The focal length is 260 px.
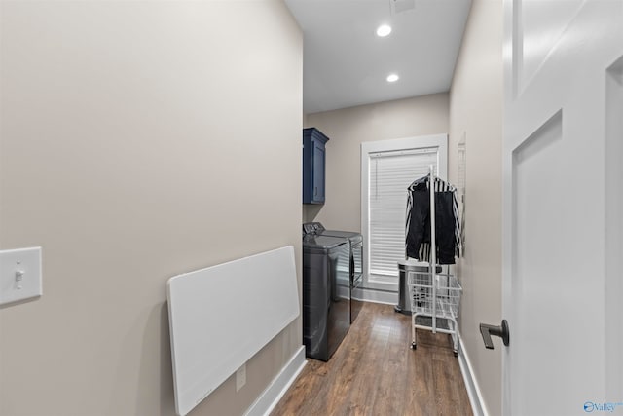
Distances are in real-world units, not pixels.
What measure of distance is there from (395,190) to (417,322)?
161 cm

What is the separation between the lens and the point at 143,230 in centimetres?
93

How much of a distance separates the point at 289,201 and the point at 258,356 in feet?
3.37

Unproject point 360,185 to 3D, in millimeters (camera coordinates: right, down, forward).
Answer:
(674, -307, 3588)

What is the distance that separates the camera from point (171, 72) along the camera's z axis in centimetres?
103

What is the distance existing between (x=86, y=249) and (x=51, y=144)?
0.30 metres

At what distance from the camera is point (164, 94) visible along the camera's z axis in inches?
39.3

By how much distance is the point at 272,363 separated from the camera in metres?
1.70

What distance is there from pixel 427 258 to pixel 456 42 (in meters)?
1.92

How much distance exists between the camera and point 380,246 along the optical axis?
11.7ft

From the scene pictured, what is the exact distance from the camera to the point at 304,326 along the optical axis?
7.24 ft

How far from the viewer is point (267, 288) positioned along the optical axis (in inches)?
60.8

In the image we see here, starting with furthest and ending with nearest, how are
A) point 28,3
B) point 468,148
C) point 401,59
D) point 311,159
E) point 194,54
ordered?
point 311,159 > point 401,59 > point 468,148 > point 194,54 > point 28,3

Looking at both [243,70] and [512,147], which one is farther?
[243,70]

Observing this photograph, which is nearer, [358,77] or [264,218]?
[264,218]

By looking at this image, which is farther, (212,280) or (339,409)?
(339,409)

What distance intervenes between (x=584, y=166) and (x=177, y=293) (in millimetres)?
1149

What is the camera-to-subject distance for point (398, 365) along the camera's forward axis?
81.7 inches

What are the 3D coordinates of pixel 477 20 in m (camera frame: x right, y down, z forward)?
(1.07, -1.20, 1.69)

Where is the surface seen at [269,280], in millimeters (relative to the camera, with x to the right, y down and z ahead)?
(-253, 431, 1565)

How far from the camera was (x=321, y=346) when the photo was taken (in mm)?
2156

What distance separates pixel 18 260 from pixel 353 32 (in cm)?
242

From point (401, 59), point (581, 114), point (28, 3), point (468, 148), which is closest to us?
point (581, 114)
